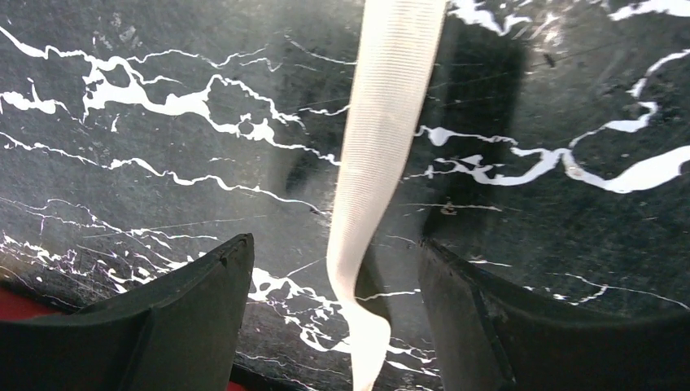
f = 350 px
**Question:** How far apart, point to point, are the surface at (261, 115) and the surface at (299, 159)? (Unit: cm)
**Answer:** roughly 2.3 centimetres

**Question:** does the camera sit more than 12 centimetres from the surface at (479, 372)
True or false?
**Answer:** false

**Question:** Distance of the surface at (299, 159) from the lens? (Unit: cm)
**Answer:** The camera is 14.6 centimetres from the surface at (299, 159).

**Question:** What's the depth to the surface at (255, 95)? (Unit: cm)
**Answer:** It's about 13.5 centimetres away.

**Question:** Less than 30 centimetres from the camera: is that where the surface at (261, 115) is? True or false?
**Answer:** true

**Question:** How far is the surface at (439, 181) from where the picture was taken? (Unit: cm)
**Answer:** I'd estimate 13.7 centimetres.

